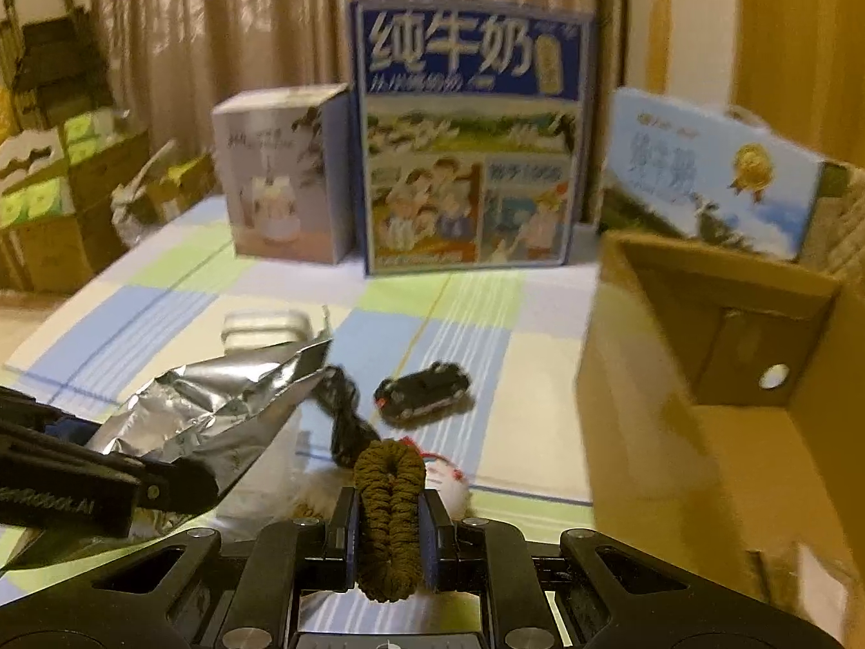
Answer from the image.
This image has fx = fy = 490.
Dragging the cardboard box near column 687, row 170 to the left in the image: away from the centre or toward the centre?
toward the centre
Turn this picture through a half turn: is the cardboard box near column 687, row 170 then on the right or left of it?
left
